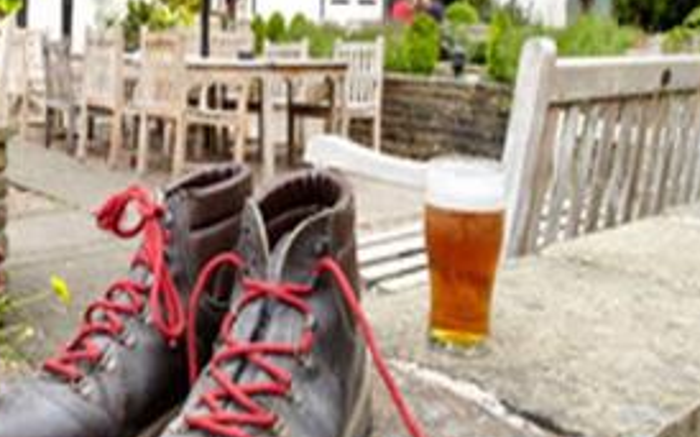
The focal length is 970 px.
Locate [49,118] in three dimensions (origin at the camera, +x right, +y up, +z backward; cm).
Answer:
(-255, 84, -797)

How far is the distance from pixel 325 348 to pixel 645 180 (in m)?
2.12

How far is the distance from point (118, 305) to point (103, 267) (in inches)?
130

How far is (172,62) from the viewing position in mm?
6669

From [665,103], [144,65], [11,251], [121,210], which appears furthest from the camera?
[144,65]

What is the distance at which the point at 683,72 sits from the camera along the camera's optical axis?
2.88 m

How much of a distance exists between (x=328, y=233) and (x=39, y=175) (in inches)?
233

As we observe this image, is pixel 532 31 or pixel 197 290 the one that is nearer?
pixel 197 290

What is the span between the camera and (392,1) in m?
22.6

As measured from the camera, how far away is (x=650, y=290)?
179 centimetres

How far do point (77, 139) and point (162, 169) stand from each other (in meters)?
0.93

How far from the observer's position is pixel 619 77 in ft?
8.43

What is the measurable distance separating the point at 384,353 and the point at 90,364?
0.51 meters

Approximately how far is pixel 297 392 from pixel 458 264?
1.54 ft

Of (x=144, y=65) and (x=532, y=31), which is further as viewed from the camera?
(x=532, y=31)

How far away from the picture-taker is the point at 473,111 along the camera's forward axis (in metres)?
8.06

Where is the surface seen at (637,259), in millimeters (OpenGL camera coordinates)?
(542, -73, -1987)

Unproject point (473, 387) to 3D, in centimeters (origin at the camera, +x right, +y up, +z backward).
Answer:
(15, -21, -129)

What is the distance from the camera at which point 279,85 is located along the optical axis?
8.64 meters

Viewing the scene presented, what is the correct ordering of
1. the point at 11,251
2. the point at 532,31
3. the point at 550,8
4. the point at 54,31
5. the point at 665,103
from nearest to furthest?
the point at 665,103 → the point at 11,251 → the point at 532,31 → the point at 54,31 → the point at 550,8

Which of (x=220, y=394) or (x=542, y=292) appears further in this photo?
(x=542, y=292)

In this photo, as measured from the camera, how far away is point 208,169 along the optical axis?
1.12 m

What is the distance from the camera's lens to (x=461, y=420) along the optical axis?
47.1 inches
